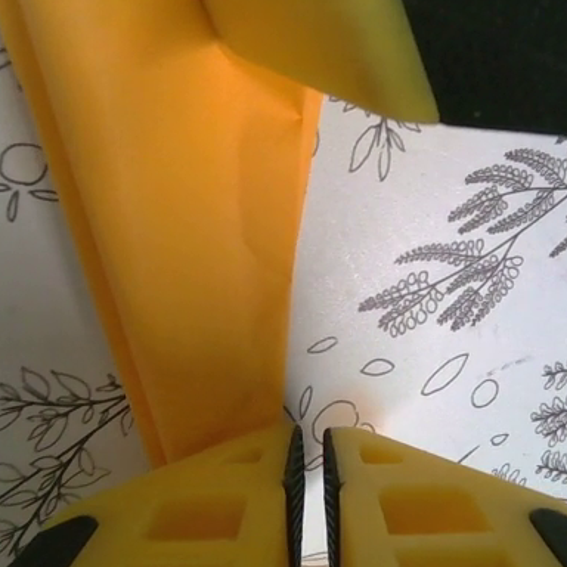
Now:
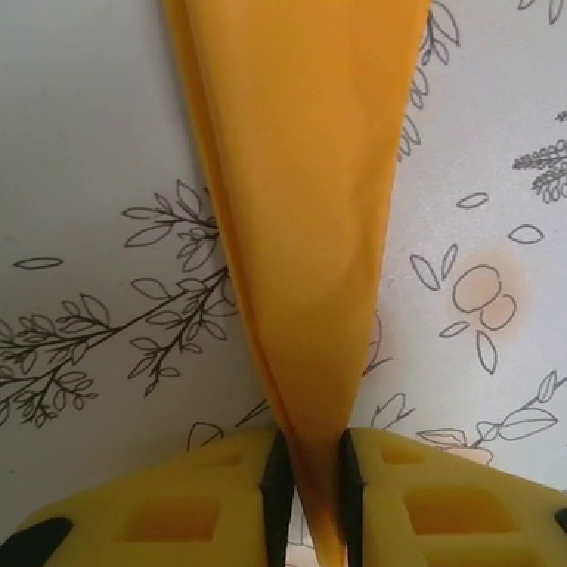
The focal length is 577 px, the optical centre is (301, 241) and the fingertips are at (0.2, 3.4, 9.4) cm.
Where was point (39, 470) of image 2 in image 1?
out of view
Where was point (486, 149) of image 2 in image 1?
[331, 298]
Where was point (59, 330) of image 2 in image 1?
out of view
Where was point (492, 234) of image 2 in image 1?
[344, 371]
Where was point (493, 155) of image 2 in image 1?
[338, 302]
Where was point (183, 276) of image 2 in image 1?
[37, 456]
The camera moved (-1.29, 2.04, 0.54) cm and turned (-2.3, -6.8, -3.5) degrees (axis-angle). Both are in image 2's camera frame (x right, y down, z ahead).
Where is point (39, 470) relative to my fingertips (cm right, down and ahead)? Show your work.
Same point in image 1: out of view, so can't triangulate
Estimated depth ≈ 8.3 cm
Right of the camera = (x - centre x) * depth / focal length = (39 - 301) * 8.3 / 577 = -3.8 cm
Down from the camera = (y - centre y) * depth / focal length = (470 - 241) * 8.3 / 577 = 3.3 cm
From the fingertips = (right, down, depth) - fingertips = (-3.8, 3.3, 8.3) - (0.2, 3.4, 9.4) = (-4.0, -0.1, -1.1) cm
If I closed now, would that point be between the fingertips? maybe
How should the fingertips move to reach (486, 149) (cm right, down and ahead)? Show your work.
Same point in image 1: (331, 298)
Lens distortion: small
Corrected for the turn = (331, 298) rotated by (2.3, 6.8, 3.5) degrees = (397, 279)
Parallax in y = 279 - 149 = 130 px
Pixels from centre = 279 - 241 = 38 px
Depth = (focal length * move down - pixels from centre * move ahead) / parallax = (577 * 2.04 - 38 * 0.54) / 130 = (1177.08 - 20.52) / 130 = 1156.56 / 130 = 8.9 cm
Right of the camera = (x - centre x) * depth / focal length = (486 - 301) * 8.9 / 577 = 2.9 cm
Down from the camera = (y - centre y) * depth / focal length = (149 - 241) * 8.9 / 577 = -1.4 cm
From the fingertips = (right, down, depth) - fingertips = (2.9, -1.4, 8.9) - (0.2, 3.4, 9.4) = (2.7, -4.8, -0.5) cm
If I closed now, would that point be between the fingertips? no
